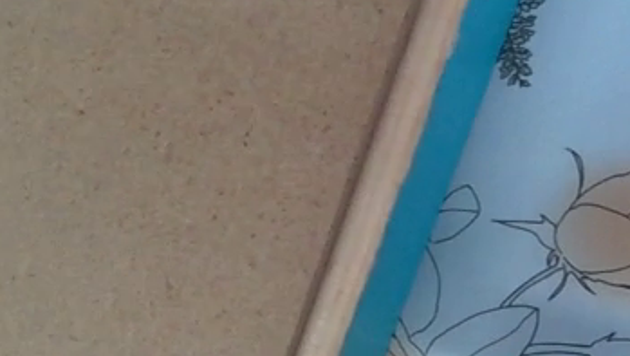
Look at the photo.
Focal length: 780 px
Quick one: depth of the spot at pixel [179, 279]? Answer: 11.8 centimeters
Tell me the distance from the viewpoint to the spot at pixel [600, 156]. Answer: 10.4 centimeters
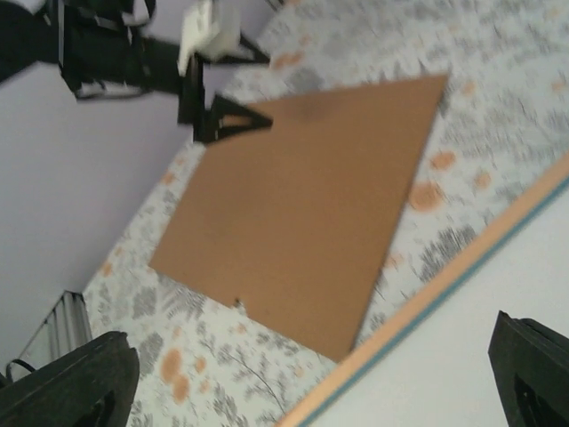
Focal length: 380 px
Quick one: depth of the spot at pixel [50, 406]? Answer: 6.6 centimeters
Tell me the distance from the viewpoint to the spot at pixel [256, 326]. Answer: 41.0 centimeters
